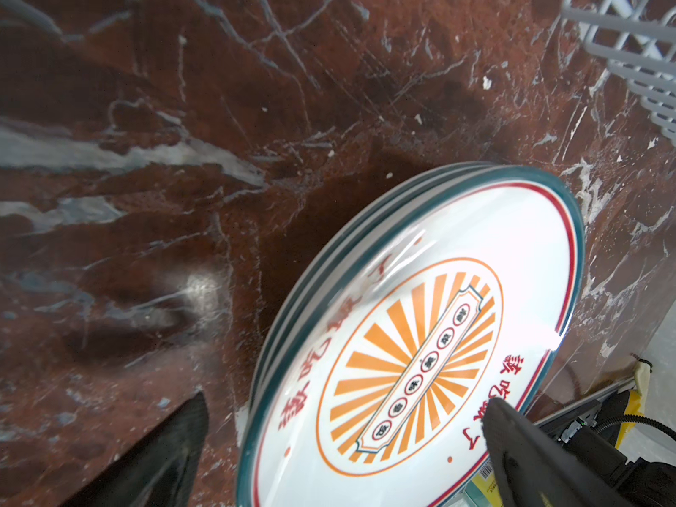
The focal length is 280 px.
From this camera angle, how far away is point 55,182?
81 millimetres

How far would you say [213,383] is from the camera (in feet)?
0.414

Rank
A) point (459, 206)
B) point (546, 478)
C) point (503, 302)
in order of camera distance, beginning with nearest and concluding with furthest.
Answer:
1. point (546, 478)
2. point (459, 206)
3. point (503, 302)

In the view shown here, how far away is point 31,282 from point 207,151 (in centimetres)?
6.3

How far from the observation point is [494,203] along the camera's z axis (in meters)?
0.117

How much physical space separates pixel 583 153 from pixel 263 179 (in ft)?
0.721

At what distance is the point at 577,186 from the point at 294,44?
22.0cm

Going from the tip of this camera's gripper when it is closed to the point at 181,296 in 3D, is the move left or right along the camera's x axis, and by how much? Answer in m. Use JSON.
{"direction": "left", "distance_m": 0.059}

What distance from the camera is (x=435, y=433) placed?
0.582 feet

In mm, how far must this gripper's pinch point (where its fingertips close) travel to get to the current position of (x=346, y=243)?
54

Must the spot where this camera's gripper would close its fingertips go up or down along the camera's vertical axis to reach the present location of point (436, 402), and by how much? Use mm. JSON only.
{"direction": "down", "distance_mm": 31}

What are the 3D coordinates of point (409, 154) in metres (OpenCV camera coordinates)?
(0.033, -0.042, 0.129)

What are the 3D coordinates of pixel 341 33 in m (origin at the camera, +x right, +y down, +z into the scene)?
(0.001, -0.072, 0.099)

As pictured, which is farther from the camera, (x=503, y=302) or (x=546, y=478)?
(x=503, y=302)

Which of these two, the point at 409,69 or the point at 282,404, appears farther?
the point at 409,69

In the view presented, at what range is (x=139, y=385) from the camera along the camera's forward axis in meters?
0.112

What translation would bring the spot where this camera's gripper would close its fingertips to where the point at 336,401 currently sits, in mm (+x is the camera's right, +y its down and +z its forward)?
(-2, 8, 28)

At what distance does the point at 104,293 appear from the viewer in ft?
0.314

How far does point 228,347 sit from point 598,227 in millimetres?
308

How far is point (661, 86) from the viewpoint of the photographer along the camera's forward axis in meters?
0.179

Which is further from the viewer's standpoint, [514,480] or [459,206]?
[459,206]

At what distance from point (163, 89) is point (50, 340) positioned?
8.3 centimetres

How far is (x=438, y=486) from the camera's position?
0.186 metres

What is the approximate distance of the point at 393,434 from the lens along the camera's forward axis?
15.6cm

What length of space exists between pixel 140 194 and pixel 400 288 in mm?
96

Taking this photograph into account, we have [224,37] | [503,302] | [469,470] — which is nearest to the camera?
[224,37]

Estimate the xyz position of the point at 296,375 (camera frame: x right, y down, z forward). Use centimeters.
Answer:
(-1.3, 3.6, 9.1)
